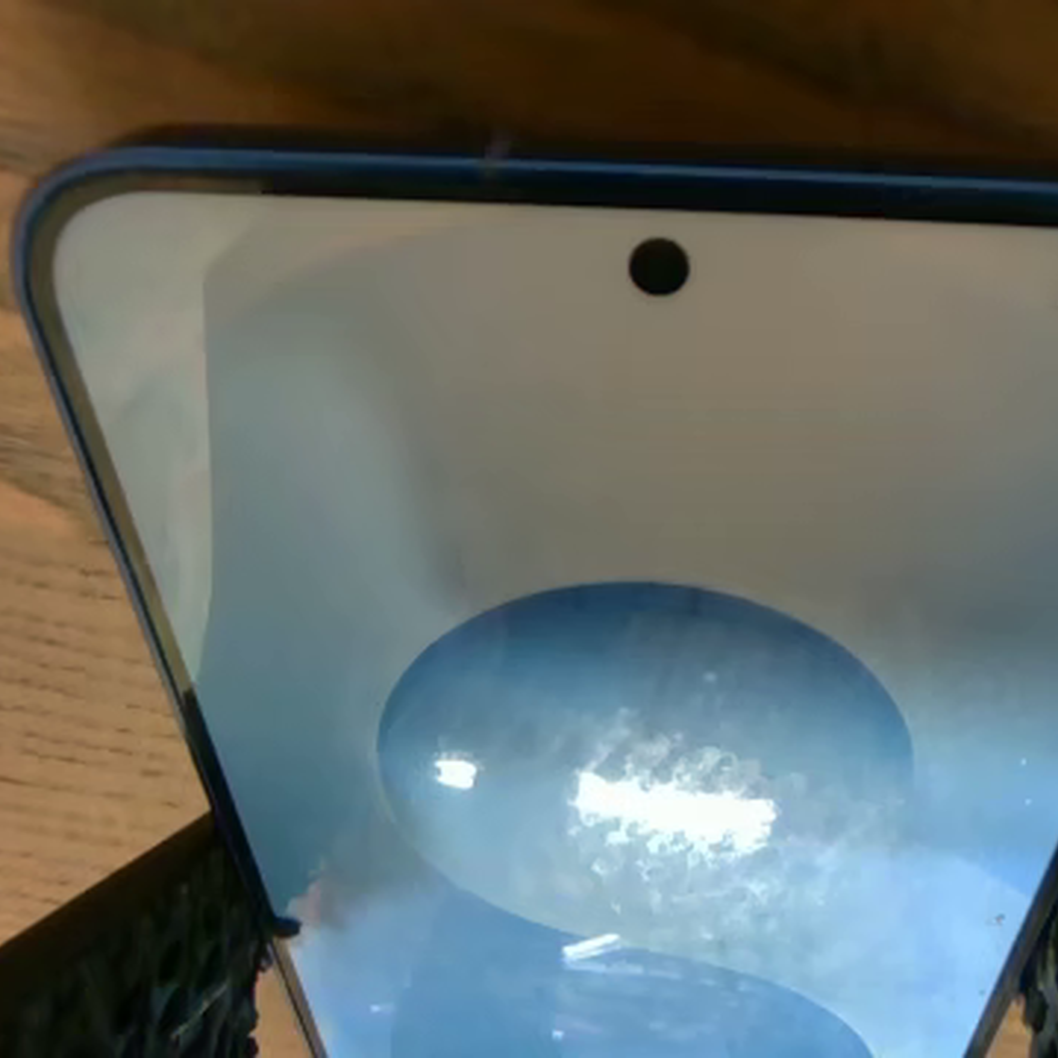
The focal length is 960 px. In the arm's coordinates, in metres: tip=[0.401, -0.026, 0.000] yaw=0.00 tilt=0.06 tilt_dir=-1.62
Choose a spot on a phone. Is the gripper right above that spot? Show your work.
Phone: pixel (671, 486)
Going straight down, the gripper lands at: (646, 867)
Gap right in the picture ≈ 0.001 m
Gap up in the picture ≈ 0.046 m
Picture right, in the arm's axes = (cos(yaw), sin(yaw)) = (cos(0.00), sin(0.00)) = (1.000, 0.000)
Picture up, in the arm's axes = (-sin(yaw), cos(yaw)) = (0.000, 1.000)
Move = gap right × picture right + gap up × picture up = 0.001 × (1.000, 0.000) + 0.046 × (0.000, 1.000) = (0.001, 0.046) m
Goal = tip + move = (0.401, -0.026) + (0.001, 0.046) = (0.402, 0.020) m
Distance to move = √(0.001² + 0.046²) = 0.046 m
Lined up (within 0.02 m)? 0.046 ≥ 0.02, so no
